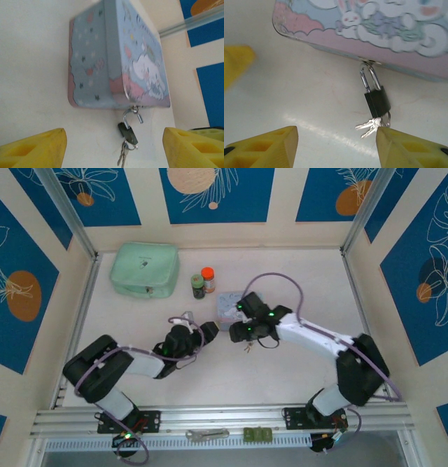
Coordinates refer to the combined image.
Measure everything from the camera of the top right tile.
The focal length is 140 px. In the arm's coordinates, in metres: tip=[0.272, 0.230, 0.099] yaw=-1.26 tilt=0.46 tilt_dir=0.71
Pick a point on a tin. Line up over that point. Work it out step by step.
Tin: pixel (392, 21)
Where the gripper would land: (349, 107)
Error right in the image ≈ 0.035 m
Error up in the image ≈ 0.077 m
Image right, in the arm's axes = (cos(yaw), sin(yaw)) = (cos(-1.26), sin(-1.26)) = (0.306, -0.952)
Image up, in the arm's axes = (-sin(yaw), cos(yaw)) = (0.952, 0.306)
Move = error right × image right + error up × image up = 0.035 × (0.306, -0.952) + 0.077 × (0.952, 0.306) = (0.084, -0.010) m
Goal = tip + move = (0.272, 0.230) + (0.084, -0.010) = (0.356, 0.220) m
Distance to move = √(0.084² + (-0.010)²) = 0.085 m
Lined up already (within 0.02 m)? 0.085 ≥ 0.02, so no
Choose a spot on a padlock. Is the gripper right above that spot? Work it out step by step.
Padlock: pixel (376, 101)
Where the gripper would land: (349, 107)
Error right in the image ≈ 0.032 m
Error up in the image ≈ 0.014 m
Image right, in the arm's axes = (cos(yaw), sin(yaw)) = (cos(-1.26), sin(-1.26)) = (0.306, -0.952)
Image up, in the arm's axes = (-sin(yaw), cos(yaw)) = (0.952, 0.306)
Move = error right × image right + error up × image up = 0.032 × (0.306, -0.952) + 0.014 × (0.952, 0.306) = (0.023, -0.026) m
Goal = tip + move = (0.272, 0.230) + (0.023, -0.026) = (0.295, 0.204) m
Distance to move = √(0.023² + (-0.026)²) = 0.035 m
Lined up (within 0.02 m)? 0.035 ≥ 0.02, so no
